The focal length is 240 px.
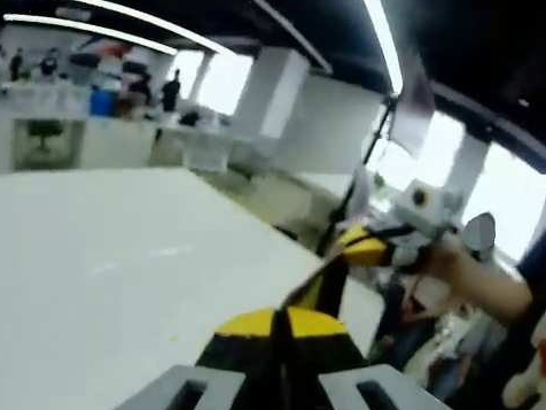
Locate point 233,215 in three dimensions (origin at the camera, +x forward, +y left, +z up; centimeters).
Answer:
(99.9, 16.3, -4.2)

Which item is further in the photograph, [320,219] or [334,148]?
[334,148]

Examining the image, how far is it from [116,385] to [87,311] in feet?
0.539

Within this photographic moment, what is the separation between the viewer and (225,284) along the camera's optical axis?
23.67 inches

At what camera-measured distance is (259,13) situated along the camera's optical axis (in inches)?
126.07

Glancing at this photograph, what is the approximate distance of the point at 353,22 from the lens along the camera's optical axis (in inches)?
103.96

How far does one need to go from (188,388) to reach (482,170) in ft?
17.946

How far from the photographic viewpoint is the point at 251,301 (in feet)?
1.893

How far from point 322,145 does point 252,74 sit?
6.947 feet

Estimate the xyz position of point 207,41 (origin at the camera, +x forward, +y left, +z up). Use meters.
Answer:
(4.901, 1.653, 4.014)

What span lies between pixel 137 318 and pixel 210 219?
528 mm

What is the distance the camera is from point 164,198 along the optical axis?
89.9 centimetres

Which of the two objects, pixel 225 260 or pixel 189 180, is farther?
pixel 189 180

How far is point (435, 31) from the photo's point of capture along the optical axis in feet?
6.282

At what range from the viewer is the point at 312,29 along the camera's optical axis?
3274 mm

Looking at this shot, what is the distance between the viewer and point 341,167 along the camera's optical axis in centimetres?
497.3

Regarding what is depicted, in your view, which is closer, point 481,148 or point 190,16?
point 481,148

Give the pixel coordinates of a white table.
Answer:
(52, 281)
